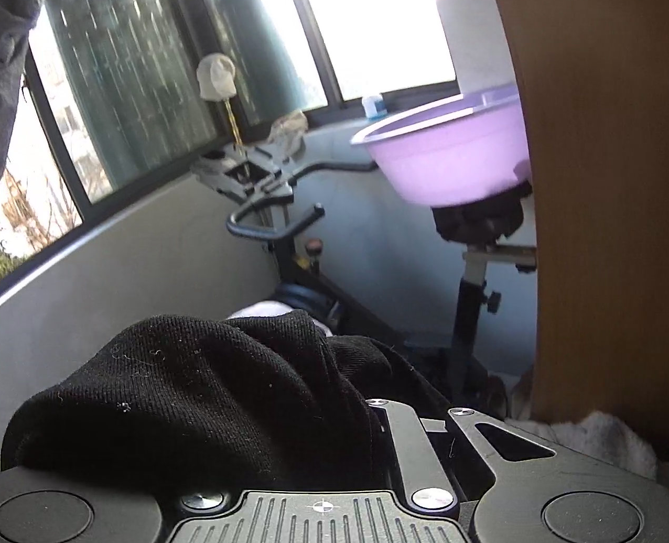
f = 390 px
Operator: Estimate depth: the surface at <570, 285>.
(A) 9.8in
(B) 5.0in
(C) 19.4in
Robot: C
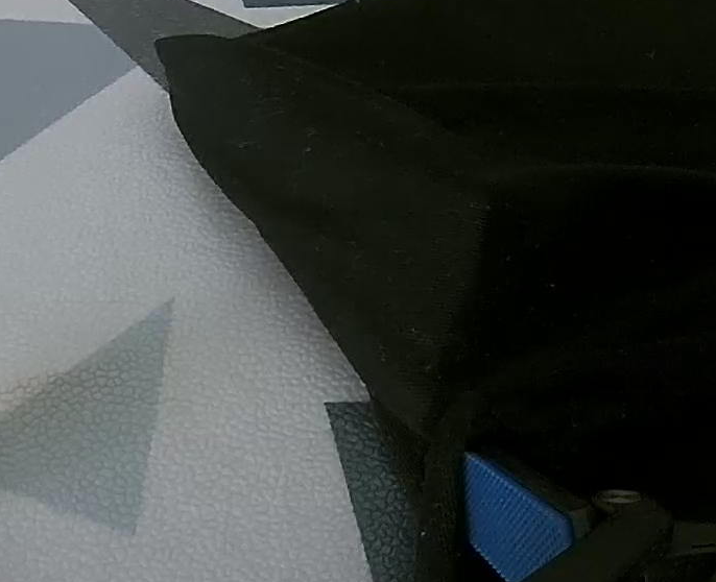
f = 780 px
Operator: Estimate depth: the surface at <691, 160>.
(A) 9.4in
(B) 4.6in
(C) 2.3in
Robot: A
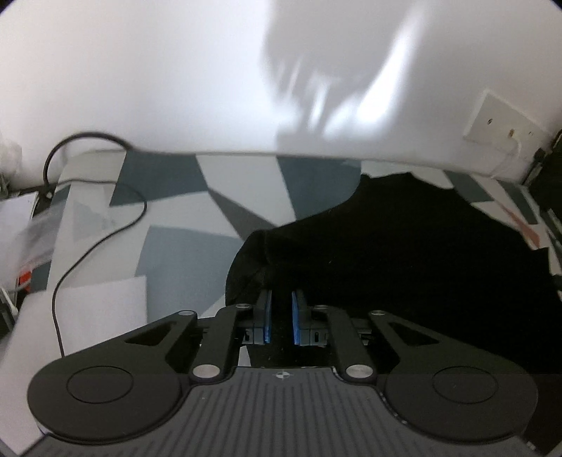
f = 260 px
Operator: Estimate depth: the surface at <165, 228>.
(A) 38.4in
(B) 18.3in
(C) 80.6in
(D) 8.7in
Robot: D
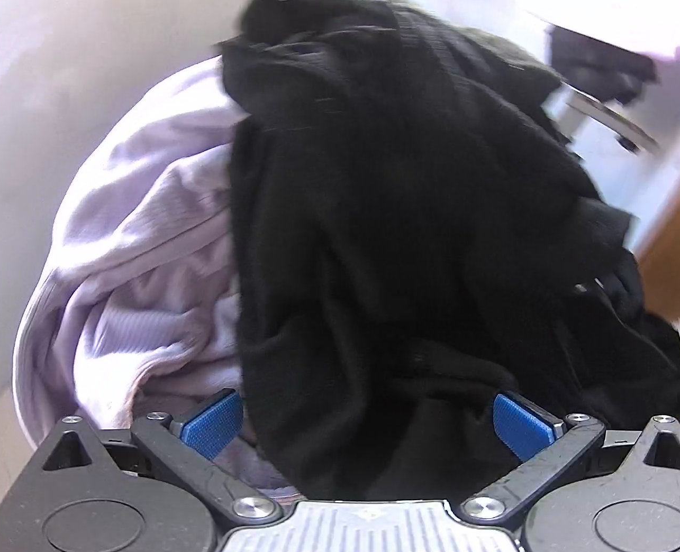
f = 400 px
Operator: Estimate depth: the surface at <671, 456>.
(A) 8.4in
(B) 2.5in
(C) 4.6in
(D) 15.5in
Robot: B
